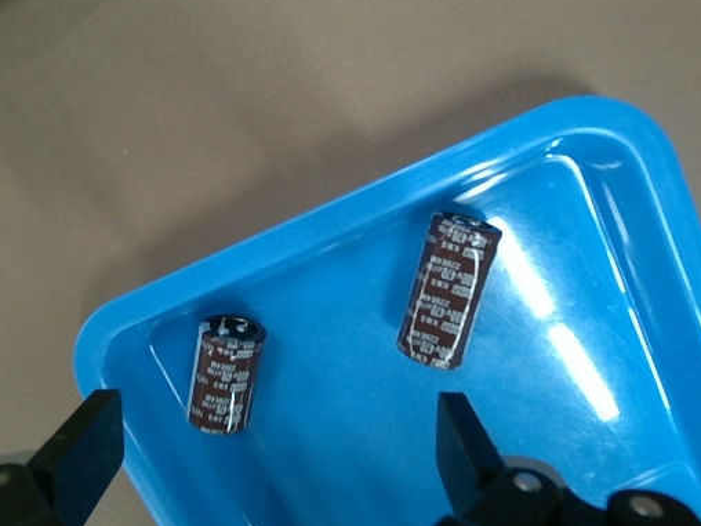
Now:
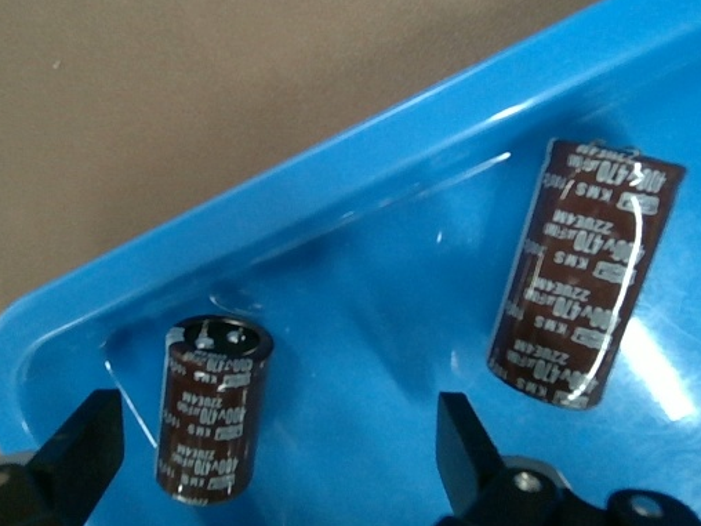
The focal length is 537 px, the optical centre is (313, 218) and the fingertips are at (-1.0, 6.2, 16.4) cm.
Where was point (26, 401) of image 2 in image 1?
[104, 367]
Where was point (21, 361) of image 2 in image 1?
[104, 342]
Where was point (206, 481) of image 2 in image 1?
[223, 418]
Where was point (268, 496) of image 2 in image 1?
[261, 428]
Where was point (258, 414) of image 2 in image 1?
[257, 376]
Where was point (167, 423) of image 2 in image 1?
[199, 381]
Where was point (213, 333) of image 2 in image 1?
[228, 325]
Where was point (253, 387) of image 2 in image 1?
[254, 358]
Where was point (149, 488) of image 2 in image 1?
[179, 430]
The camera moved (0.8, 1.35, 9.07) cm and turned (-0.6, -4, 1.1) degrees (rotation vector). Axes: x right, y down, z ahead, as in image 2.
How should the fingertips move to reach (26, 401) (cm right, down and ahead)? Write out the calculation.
In image 1: (104, 367)
Lens distortion: small
Corrected for the turn = (104, 367) rotated by (0.6, 4, -1.1) degrees = (149, 361)
Parallax in x = 149 - 26 = 123 px
Pixels from centre = 149 - 313 = -164 px
Depth = (focal length * move right - pixels from centre * move ahead) / parallax = (537 * 0.8 - (-164) * 9.07) / 123 = (429.6 - (-1487.48)) / 123 = 1917.08 / 123 = 15.6 cm
Right of the camera = (x - centre x) * depth / focal length = (26 - 313) * 15.6 / 537 = -8.3 cm
Down from the camera = (y - centre y) * depth / focal length = (401 - 218) * 15.6 / 537 = 5.3 cm
From the fingertips = (right, down, depth) - fingertips = (-8.3, 5.3, 15.6) - (-1.0, 6.2, 16.4) = (-7.3, -0.9, -0.8) cm
Is that point where the fingertips would close? no
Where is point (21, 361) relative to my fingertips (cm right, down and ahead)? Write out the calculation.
In image 1: (104, 342)
Lens distortion: small
Corrected for the turn = (104, 342) rotated by (0.6, 4, -1.1) degrees = (149, 337)
Parallax in x = 149 - 21 = 128 px
Pixels from centre = 149 - 313 = -164 px
Depth = (focal length * move right - pixels from centre * move ahead) / parallax = (537 * 0.8 - (-164) * 9.07) / 128 = (429.6 - (-1487.48)) / 128 = 1917.08 / 128 = 15.0 cm
Right of the camera = (x - centre x) * depth / focal length = (21 - 313) * 15.0 / 537 = -8.2 cm
Down from the camera = (y - centre y) * depth / focal length = (361 - 218) * 15.0 / 537 = 4.0 cm
From the fingertips = (right, down, depth) - fingertips = (-8.2, 4.0, 15.0) - (-1.0, 6.2, 16.4) = (-7.2, -2.2, -1.4) cm
Is that point where the fingertips would close? no
